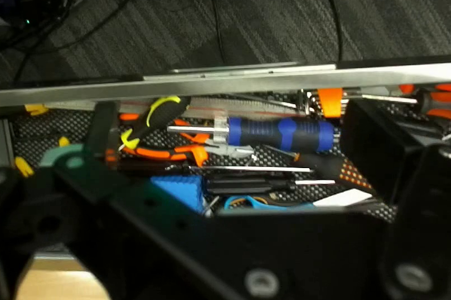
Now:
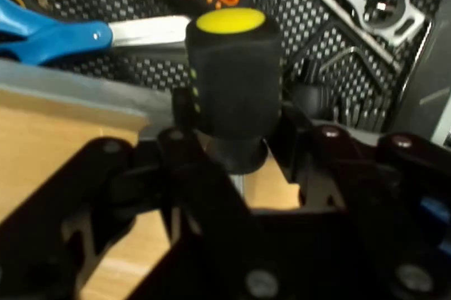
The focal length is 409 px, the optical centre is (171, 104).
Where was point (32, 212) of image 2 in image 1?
on the gripper
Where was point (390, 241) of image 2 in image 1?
on the gripper
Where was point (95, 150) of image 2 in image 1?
on the gripper
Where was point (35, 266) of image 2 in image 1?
on the gripper
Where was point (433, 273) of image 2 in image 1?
on the gripper
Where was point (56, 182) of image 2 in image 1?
on the gripper
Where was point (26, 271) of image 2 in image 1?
on the gripper
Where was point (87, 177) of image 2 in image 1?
on the gripper
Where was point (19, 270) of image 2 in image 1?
on the gripper
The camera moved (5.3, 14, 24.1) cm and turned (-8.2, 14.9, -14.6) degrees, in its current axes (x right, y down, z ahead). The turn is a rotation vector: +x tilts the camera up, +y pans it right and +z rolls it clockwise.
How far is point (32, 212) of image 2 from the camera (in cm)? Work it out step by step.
Match in image 1: it moves with the camera, so can't triangulate
Depth ≈ 9.2 cm
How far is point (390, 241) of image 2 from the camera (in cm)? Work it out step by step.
Match in image 1: it moves with the camera, so can't triangulate
Depth ≈ 7.6 cm
